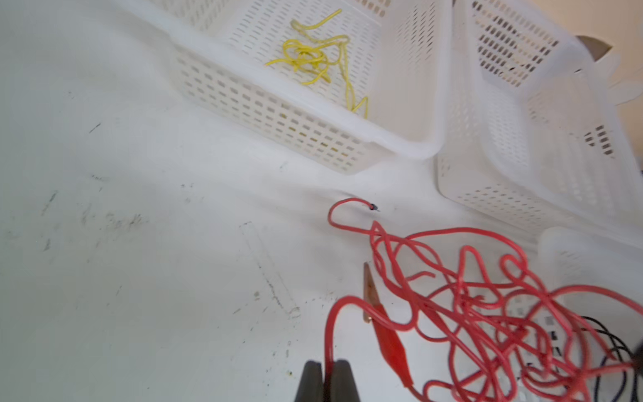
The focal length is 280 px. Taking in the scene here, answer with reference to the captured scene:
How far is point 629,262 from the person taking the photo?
259 mm

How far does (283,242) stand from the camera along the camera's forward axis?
0.255m

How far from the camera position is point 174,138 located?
0.857 feet

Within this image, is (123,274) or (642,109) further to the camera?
(642,109)

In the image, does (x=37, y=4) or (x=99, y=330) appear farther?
(x=37, y=4)

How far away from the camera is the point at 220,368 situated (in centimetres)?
19.8

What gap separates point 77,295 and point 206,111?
0.590ft

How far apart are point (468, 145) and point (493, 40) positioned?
0.311 metres

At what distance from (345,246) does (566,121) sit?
42.1 cm

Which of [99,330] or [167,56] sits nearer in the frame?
[99,330]

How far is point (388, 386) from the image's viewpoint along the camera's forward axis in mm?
233

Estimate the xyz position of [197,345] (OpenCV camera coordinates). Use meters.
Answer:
(-0.091, 0.100, 0.200)

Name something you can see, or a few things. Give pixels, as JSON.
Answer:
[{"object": "alligator clip", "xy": [393, 349]}]

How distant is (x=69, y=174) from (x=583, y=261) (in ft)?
1.490

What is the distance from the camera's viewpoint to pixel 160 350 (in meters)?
0.191

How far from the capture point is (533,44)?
46.7 cm

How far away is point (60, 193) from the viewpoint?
0.695 ft

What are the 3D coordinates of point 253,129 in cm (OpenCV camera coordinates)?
(-6.6, -6.5, 28.0)
